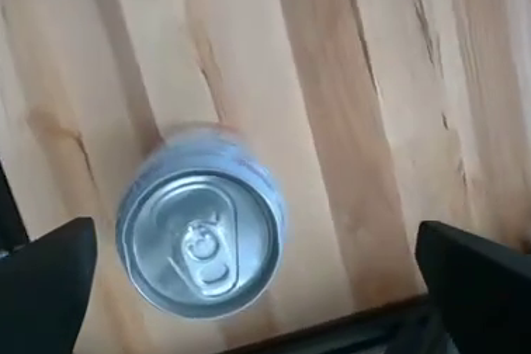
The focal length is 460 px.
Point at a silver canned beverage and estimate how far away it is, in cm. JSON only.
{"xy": [202, 207], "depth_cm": 15.3}
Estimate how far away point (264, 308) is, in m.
0.291
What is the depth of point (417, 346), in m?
0.250
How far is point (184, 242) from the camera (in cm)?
15.4
